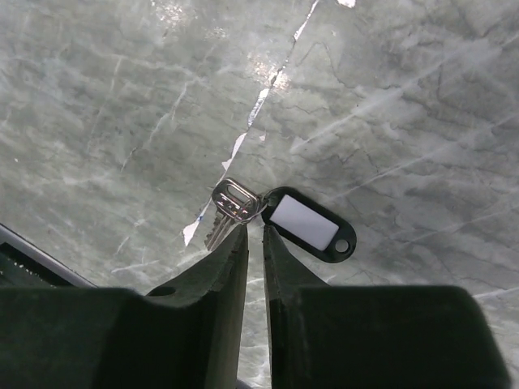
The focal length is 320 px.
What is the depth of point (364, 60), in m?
0.113
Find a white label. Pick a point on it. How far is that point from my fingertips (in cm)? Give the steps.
Where the fingertips would meet: pixel (254, 232), depth: about 14.9 cm
White label: pixel (311, 224), depth: about 15.4 cm
Ahead = object depth - fingertip depth = 15.4 - 14.9 = 0.5 cm
Right of the fingertips: about 2.8 cm
Down from the fingertips: about -0.3 cm
Total distance = sqrt(ahead^2 + right^2 + down^2) = sqrt(0.5^2 + 2.8^2 + (-0.3)^2) = 2.9 cm
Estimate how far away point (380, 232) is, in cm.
14.6
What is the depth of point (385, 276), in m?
0.158
